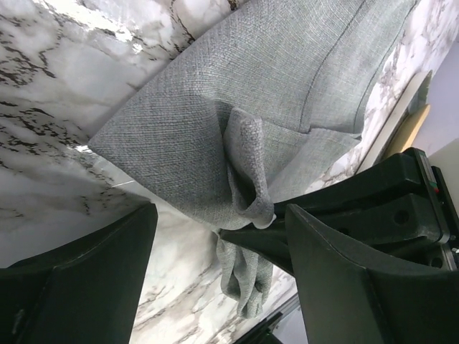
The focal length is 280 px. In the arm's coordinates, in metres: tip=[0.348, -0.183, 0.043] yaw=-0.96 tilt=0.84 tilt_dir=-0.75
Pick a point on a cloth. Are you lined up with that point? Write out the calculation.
Cloth: pixel (289, 67)
Where the gripper would land, going straight down: (213, 206)
Error right in the picture: about 0.083 m
Error up in the picture: about 0.048 m
Picture right, in the arm's axes = (cos(yaw), sin(yaw)) = (cos(-0.96), sin(-0.96)) = (0.574, -0.819)
Picture up, in the arm's axes = (-sin(yaw), cos(yaw)) = (0.819, 0.574)
Move = error right * picture right + error up * picture up = 0.083 * (0.574, -0.819) + 0.048 * (0.819, 0.574) = (0.087, -0.040) m
Target = tip + move = (0.348, -0.183) + (0.087, -0.040) = (0.435, -0.223) m
Distance to move = sqrt(0.087^2 + (-0.040)^2) = 0.096 m
Lined up (within 0.02 m)? 0.096 >= 0.02, so no
